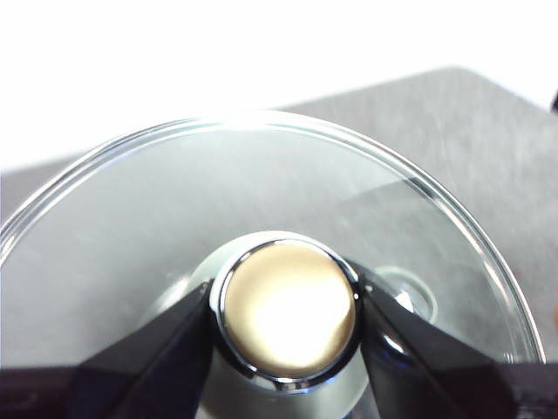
### In this image, is the spot at pixel (37, 65) over 360 millimeters away from the camera? Write 1 for yes and 0 for no.
1

### Based on this photo, what's the distance between the spot at pixel (438, 249) and the spot at pixel (311, 359)? Give it in millimetres.
480 millimeters

### Measure the spot at pixel (111, 256) to the spot at pixel (316, 380), straight line. Give it in millimetres.
483 millimeters

### Which is nearer in depth, the spot at pixel (438, 249) or the spot at pixel (316, 380)?
The spot at pixel (316, 380)

### What depth would a depth sensor at the camera report for the spot at pixel (311, 359)? Give it in millimetres.
98 millimeters

### Is the spot at pixel (258, 113) less than 300 millimeters out from the lens? Write 1 for yes and 0 for no.
1

### At what distance from the camera does the spot at pixel (516, 125) appear? Give it in millimetres.
819 millimeters

### How far is the spot at pixel (516, 125) from the spot at pixel (37, 65)? Give it in millimetres.
860 millimeters

